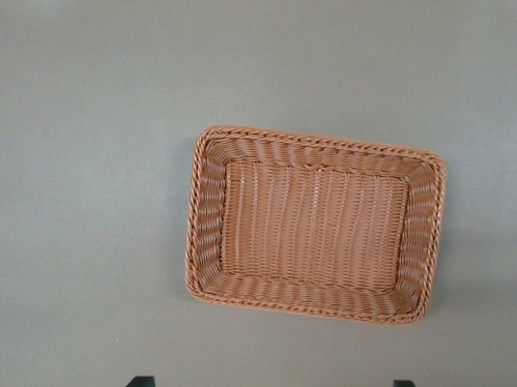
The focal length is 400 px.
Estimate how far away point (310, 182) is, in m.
0.601
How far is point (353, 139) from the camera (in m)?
0.594
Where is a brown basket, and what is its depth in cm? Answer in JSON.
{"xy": [309, 225], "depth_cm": 60.8}
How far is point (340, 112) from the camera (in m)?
0.591
